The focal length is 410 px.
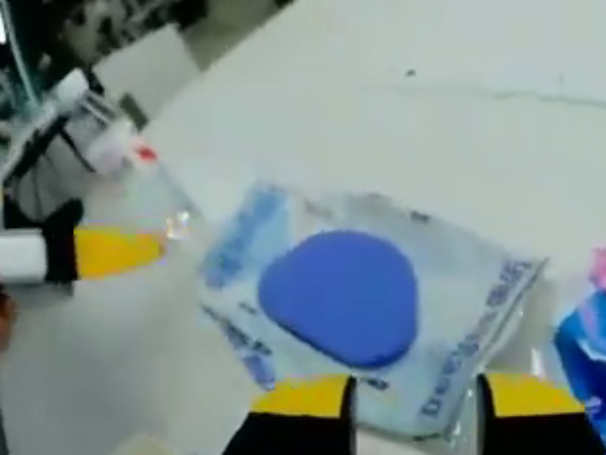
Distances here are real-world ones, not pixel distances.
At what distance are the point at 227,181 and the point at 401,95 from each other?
187mm

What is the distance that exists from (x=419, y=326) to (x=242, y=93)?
449mm

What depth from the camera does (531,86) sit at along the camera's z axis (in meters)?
0.270

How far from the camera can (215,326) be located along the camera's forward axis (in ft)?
0.922

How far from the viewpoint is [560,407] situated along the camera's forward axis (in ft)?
0.245

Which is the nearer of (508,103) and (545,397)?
(545,397)

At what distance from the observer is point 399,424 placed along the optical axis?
160 millimetres

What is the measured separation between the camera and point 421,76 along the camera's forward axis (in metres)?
0.355

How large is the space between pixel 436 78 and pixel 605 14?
0.639 feet

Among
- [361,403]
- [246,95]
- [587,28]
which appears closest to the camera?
[361,403]

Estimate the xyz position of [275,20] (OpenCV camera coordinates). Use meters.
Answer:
(-0.075, -0.424, 0.781)

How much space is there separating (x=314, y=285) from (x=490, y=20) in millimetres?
345

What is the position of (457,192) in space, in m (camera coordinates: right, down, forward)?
(0.097, -0.022, 0.244)

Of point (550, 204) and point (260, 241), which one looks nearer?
point (550, 204)

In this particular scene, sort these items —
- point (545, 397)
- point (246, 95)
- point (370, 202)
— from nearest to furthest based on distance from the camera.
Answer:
point (545, 397) < point (370, 202) < point (246, 95)

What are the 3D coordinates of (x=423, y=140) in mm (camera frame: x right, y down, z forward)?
(89, -66, 294)

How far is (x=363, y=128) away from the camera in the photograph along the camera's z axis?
34.4 cm

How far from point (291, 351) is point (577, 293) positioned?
0.512 ft

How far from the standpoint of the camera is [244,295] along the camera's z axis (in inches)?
10.56

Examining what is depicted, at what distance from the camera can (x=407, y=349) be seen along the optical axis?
0.623ft

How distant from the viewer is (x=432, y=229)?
22.0 cm

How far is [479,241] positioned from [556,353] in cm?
8.0

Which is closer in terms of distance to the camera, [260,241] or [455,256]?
[455,256]
